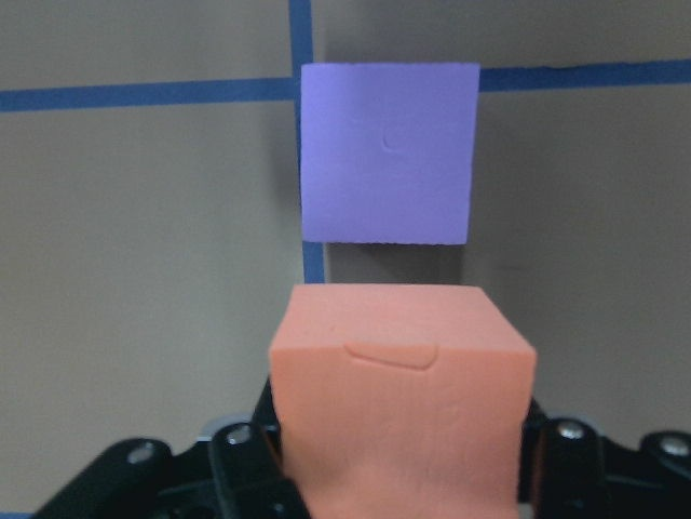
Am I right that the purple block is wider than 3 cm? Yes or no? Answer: yes
